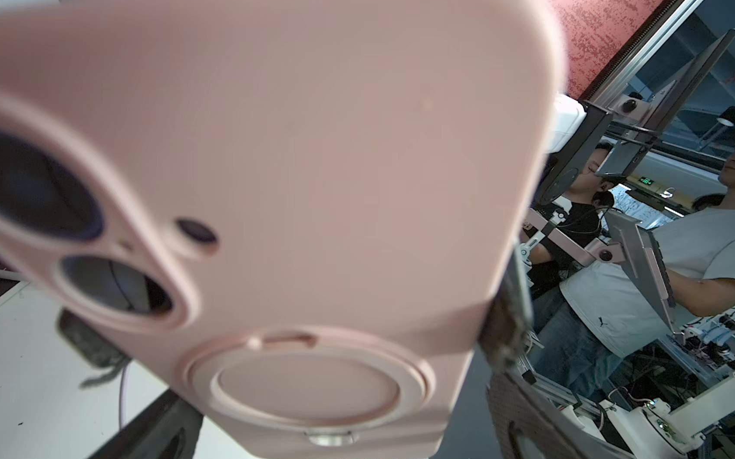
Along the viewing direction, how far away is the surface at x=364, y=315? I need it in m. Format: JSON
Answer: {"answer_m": 0.052}
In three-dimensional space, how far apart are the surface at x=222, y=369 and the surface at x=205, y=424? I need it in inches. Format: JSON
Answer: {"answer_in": 12.7}
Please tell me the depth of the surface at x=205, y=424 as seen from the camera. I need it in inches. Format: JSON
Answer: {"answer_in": 11.9}
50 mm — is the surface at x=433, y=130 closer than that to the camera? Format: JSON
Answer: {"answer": true}
